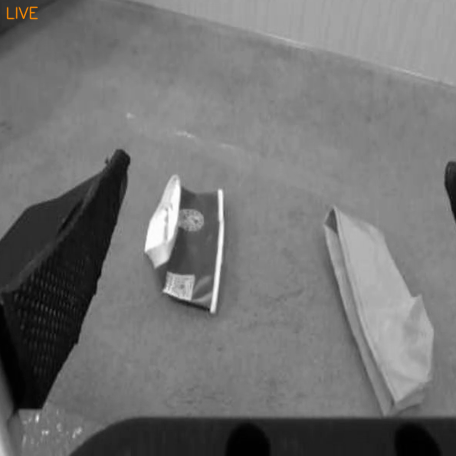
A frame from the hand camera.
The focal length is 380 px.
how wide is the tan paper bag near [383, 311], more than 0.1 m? no
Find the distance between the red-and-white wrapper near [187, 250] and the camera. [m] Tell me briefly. I'd estimate 0.501 m.
